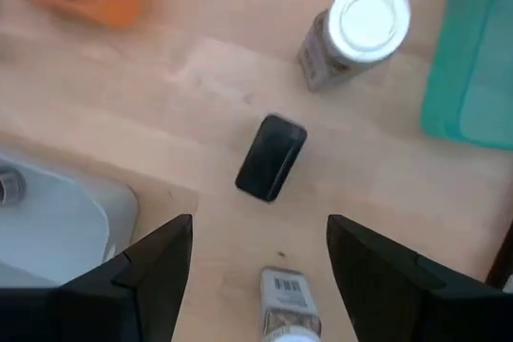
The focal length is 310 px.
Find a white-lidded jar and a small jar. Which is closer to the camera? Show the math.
White-lidded jar: pixel (356, 34), depth ≈ 17.0 cm
Small jar: pixel (291, 317), depth ≈ 22.4 cm
Compare the depths: 17.0 < 22.4
Closer: white-lidded jar
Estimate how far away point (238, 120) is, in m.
0.288
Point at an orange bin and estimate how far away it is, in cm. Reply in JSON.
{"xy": [116, 18], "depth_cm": 26.9}
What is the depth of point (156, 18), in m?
0.282
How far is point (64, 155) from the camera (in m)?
0.306
